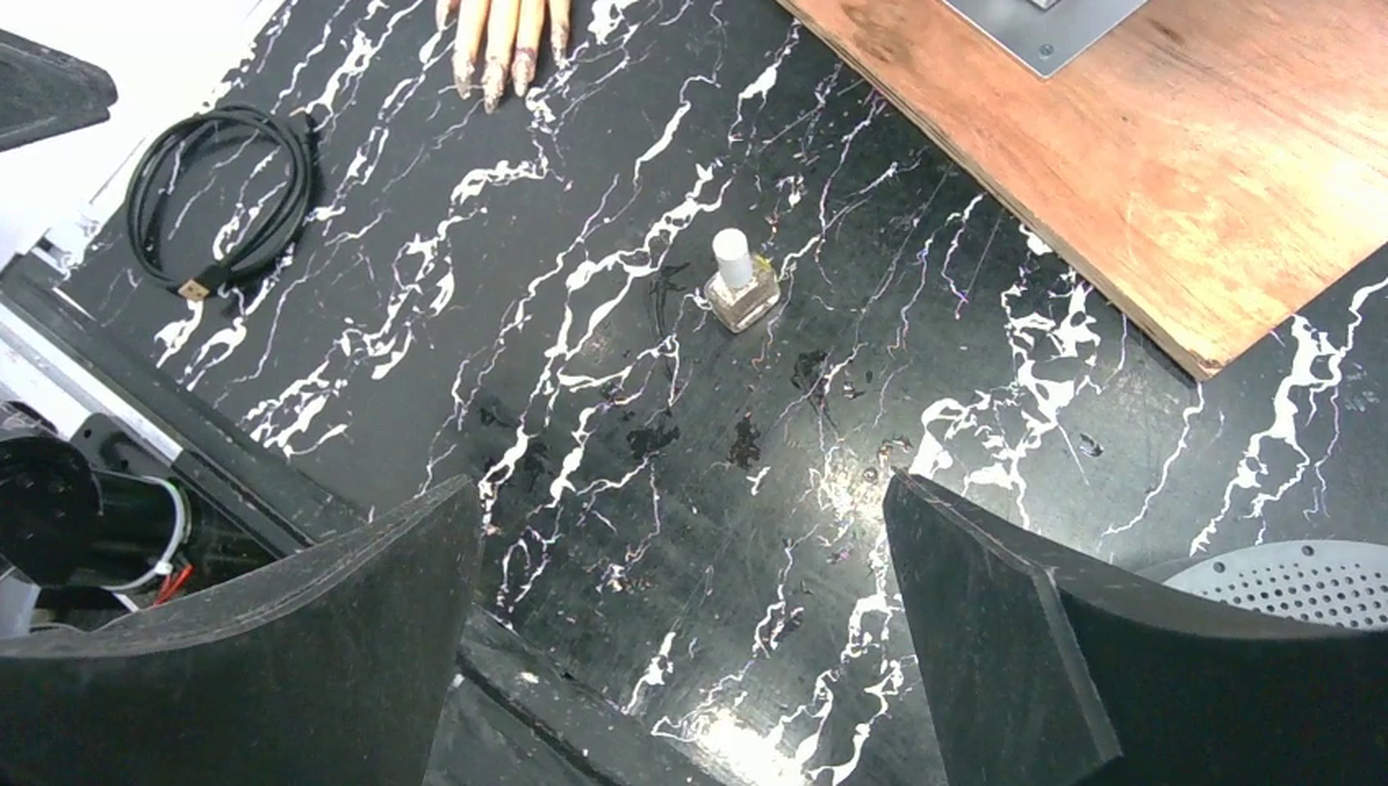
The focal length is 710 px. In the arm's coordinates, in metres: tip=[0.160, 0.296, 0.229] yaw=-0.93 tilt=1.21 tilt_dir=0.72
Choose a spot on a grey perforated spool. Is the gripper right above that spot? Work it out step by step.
Grey perforated spool: pixel (1298, 580)
Going straight down, the gripper lands at: (767, 575)
Offset right in the image: about 0.195 m
Offset up in the image: about -0.013 m
Image right, in the arm's axes = (cos(yaw), sin(yaw)) = (cos(-0.93), sin(-0.93)) = (0.598, -0.802)
Image up, in the arm's axes = (-sin(yaw), cos(yaw)) = (0.802, 0.598)
Move = offset right * image right + offset up * image up = 0.195 * (0.598, -0.802) + (-0.013) * (0.802, 0.598) = (0.106, -0.164) m
New position = tip + move = (0.160, 0.296) + (0.106, -0.164) = (0.266, 0.132) m
Distance to move = sqrt(0.106^2 + (-0.164)^2) = 0.195 m
Lined up (within 0.02 m)? 0.195 >= 0.02, so no
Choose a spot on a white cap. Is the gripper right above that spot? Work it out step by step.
White cap: pixel (730, 241)
Going straight down, the gripper lands at: (767, 575)
Offset right in the image: about -0.002 m
Offset up in the image: about 0.144 m
Image right, in the arm's axes = (cos(yaw), sin(yaw)) = (cos(-0.93), sin(-0.93)) = (0.598, -0.802)
Image up, in the arm's axes = (-sin(yaw), cos(yaw)) = (0.802, 0.598)
Move = offset right * image right + offset up * image up = -0.002 * (0.598, -0.802) + 0.144 * (0.802, 0.598) = (0.114, 0.088) m
New position = tip + move = (0.160, 0.296) + (0.114, 0.088) = (0.274, 0.384) m
Distance to move = sqrt(0.114^2 + 0.088^2) = 0.144 m
Lined up (within 0.02 m)? 0.144 >= 0.02, so no
